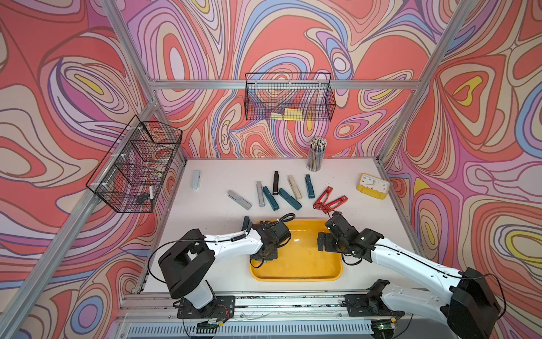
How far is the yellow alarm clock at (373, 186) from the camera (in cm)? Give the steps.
Real size ≈ 16.6 cm
Edges: (357, 181), (389, 191)
Size in the image = √((389 - 357)² + (191 - 181)²) = 34 px
Focal length ≈ 210 px
Distance from the camera = focal length × real size / size in the image = 210 × 16.6 / 34 = 102.5 cm
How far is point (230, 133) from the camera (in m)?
1.142
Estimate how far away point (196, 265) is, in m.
0.439
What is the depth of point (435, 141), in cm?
84.4
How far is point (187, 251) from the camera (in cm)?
50.2
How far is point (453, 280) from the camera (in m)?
0.436
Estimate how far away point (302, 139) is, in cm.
118.0
